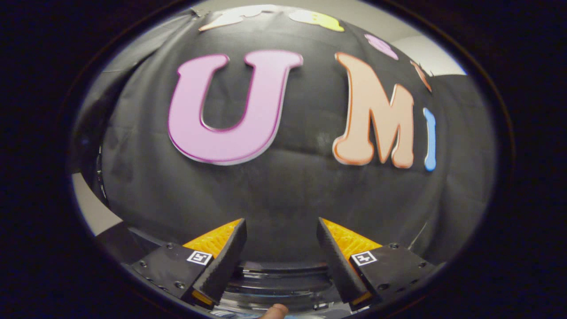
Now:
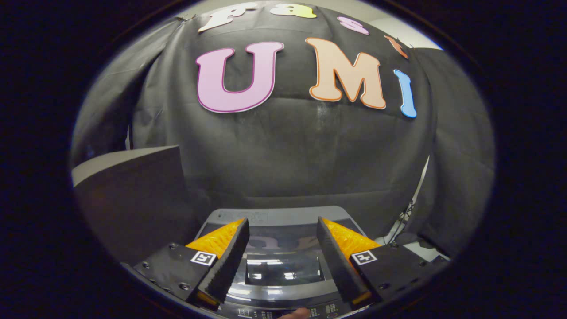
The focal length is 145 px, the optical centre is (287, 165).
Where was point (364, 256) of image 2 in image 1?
on the gripper
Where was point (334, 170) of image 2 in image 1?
hidden
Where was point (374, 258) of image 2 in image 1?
on the gripper
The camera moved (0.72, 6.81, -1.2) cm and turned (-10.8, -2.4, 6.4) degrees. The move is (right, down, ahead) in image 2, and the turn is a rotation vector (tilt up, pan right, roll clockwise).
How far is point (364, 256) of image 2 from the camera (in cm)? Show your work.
Same point in image 1: it moves with the camera, so can't triangulate
Depth by eye ≈ 6.4 cm
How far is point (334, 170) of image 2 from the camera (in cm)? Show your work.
Same point in image 1: hidden, so can't triangulate
Depth by eye ≈ 48.5 cm
